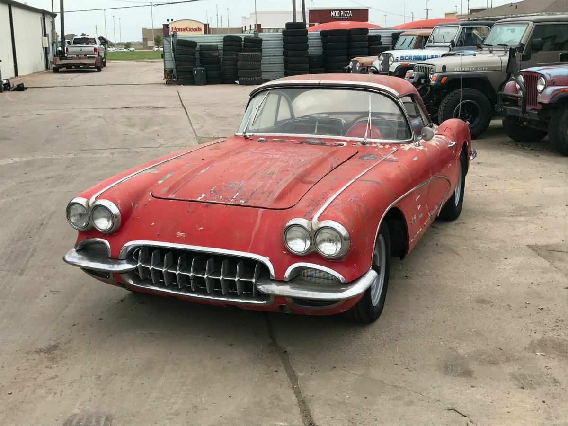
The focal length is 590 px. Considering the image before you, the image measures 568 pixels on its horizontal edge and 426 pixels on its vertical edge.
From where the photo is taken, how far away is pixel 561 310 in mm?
3531

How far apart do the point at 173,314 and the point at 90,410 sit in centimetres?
103

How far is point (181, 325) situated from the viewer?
350 centimetres

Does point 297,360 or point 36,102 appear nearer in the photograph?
point 297,360

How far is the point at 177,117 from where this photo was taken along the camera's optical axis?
12.5m

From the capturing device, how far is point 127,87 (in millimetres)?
18875

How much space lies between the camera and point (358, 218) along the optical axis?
3068 mm

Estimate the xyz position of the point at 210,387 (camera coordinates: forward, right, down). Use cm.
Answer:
(285, -36, 84)

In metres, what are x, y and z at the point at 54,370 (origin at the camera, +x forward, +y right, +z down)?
(3.02, -1.17, 0.81)

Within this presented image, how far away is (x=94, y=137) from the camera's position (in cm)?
1024

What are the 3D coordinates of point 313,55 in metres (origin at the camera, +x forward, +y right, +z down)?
(20.92, 1.03, -5.59)

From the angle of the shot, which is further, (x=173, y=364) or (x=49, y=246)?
(x=49, y=246)

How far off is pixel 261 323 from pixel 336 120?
5.67ft

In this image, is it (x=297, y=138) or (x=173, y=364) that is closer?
(x=173, y=364)

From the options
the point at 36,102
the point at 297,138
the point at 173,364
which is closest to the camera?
the point at 173,364

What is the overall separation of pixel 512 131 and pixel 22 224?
7.20m

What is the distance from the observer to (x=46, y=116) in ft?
40.6

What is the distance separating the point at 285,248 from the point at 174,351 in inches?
33.2

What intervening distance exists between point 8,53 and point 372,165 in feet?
72.8

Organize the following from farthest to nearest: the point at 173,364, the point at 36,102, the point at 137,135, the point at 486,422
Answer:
1. the point at 36,102
2. the point at 137,135
3. the point at 173,364
4. the point at 486,422

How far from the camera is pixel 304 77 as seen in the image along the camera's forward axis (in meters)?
4.77

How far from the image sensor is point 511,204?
5711 millimetres

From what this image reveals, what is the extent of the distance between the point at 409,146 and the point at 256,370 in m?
2.09
